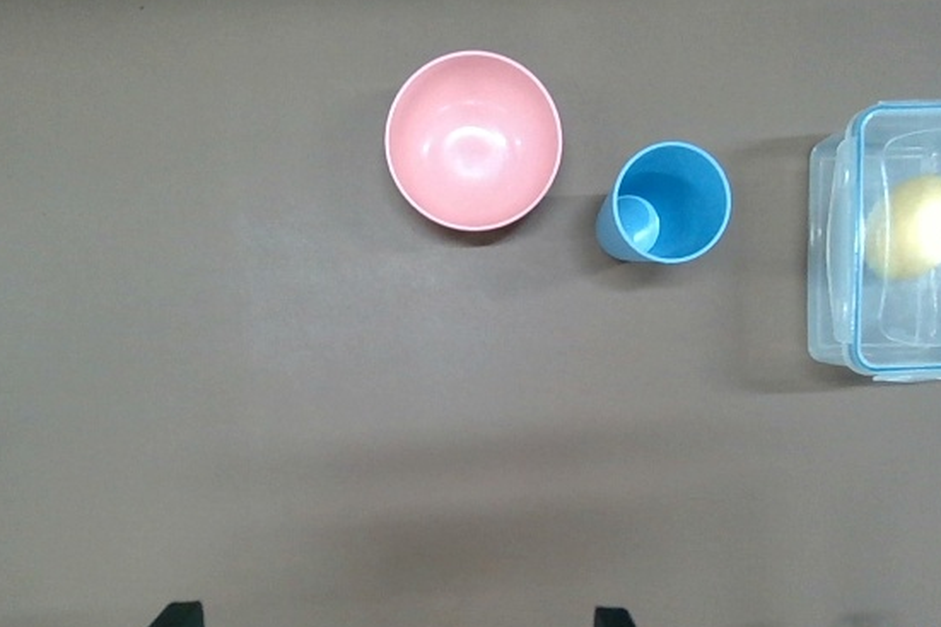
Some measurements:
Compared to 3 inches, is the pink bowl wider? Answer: yes
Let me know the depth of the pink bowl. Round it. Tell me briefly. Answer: The scene depth at the pink bowl is 21 inches.
